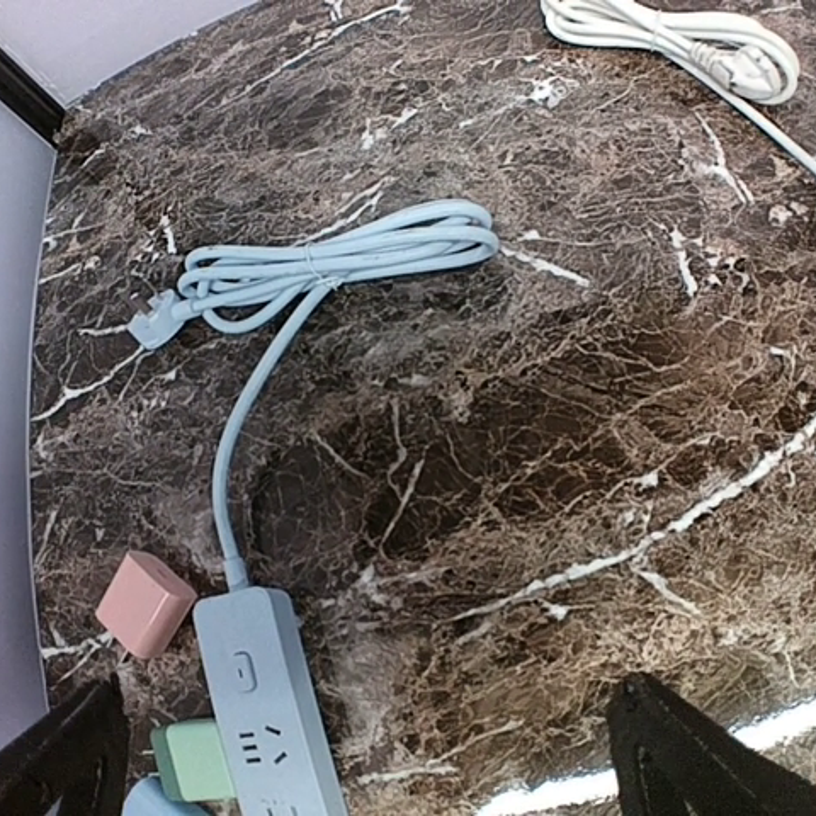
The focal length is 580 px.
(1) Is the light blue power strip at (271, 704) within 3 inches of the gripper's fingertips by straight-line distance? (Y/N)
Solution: N
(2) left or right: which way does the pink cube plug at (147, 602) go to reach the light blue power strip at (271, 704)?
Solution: right
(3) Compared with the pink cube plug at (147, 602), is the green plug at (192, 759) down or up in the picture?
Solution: down
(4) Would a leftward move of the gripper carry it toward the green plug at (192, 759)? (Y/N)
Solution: Y
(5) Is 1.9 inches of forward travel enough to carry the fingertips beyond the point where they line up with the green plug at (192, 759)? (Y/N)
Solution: N
